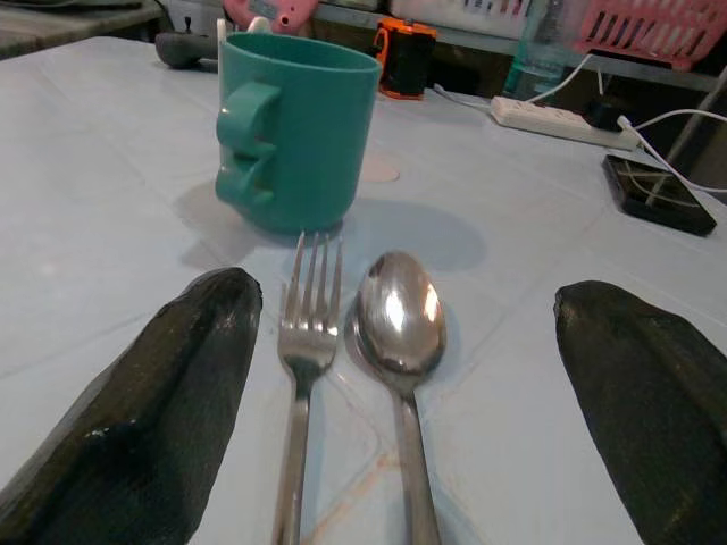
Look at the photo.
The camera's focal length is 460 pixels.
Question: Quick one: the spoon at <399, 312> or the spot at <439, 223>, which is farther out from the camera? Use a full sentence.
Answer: Checking the spot at <439, 223> against the spoon at <399, 312>, the farther from the camera turns out to be the spot at <439, 223>.

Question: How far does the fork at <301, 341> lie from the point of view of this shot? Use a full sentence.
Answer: Seen from the camera, the fork at <301, 341> lies at a depth of 19.1 centimeters.

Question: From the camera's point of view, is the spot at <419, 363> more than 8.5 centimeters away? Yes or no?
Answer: yes

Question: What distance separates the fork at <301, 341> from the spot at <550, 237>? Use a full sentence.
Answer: Between the fork at <301, 341> and the spot at <550, 237>, the distance is 21.5 centimeters.

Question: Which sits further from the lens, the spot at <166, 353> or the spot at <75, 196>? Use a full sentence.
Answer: Between the spot at <75, 196> and the spot at <166, 353>, the one lying at greater depth is the spot at <75, 196>.

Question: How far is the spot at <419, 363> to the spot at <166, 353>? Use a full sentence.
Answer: The vector from the spot at <419, 363> to the spot at <166, 353> has a length of 13.1 centimeters.

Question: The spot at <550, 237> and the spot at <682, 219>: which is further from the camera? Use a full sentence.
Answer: From the camera's viewpoint, the farther of the spot at <550, 237> and the spot at <682, 219> is the spot at <682, 219>.

